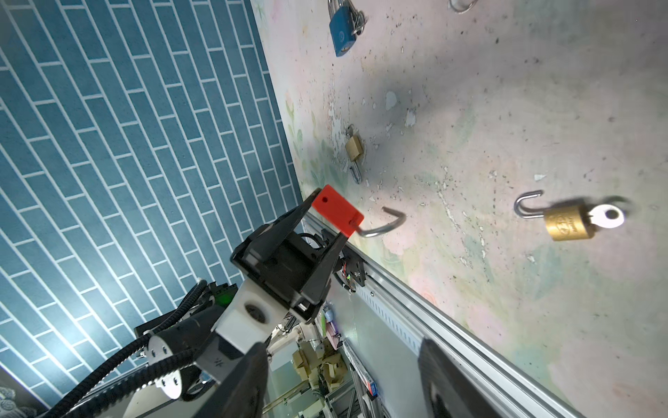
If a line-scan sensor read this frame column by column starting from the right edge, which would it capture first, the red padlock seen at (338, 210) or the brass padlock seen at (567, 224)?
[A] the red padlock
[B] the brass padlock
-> B
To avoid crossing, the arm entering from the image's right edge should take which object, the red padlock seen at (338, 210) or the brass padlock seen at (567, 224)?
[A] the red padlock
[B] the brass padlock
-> B
